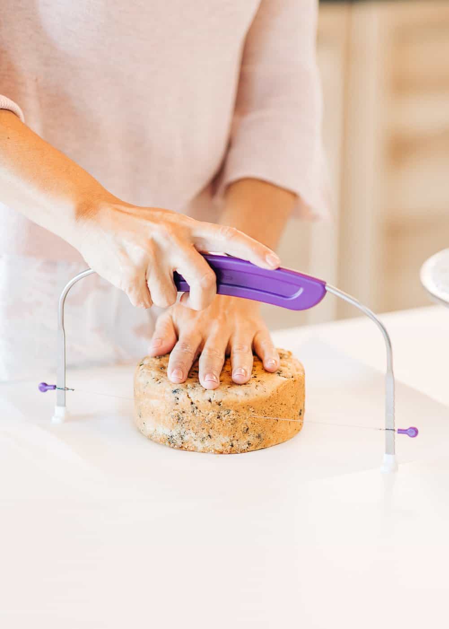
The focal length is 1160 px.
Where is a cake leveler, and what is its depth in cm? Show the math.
Pixel: (262, 292)
Opposite edges: (61, 298), (388, 342)
Apparent span = sqrt((388 - 61)^2 + (342 - 298)^2) = 330 px
True span: about 28.8 cm
Depth = focal length * true span / apparent span = 1160 * 28.8 / 330 = 101.2 cm
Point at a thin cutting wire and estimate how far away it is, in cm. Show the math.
Pixel: (258, 417)
Opposite edges: (56, 386), (391, 430)
Apparent span = sqrt((391 - 56)^2 + (430 - 386)^2) = 338 px
True span: about 30.8 cm
Depth = focal length * true span / apparent span = 1160 * 30.8 / 338 = 105.7 cm
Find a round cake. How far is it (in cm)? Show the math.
Pixel: (219, 408)
Opposite edges: (135, 409), (302, 406)
Apparent span = sqrt((302 - 135)^2 + (409 - 406)^2) = 167 px
True span: about 15.3 cm
Depth = focal length * true span / apparent span = 1160 * 15.3 / 167 = 106.3 cm
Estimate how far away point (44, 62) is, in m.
1.179
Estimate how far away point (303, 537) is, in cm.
92.4
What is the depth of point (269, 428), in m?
1.061
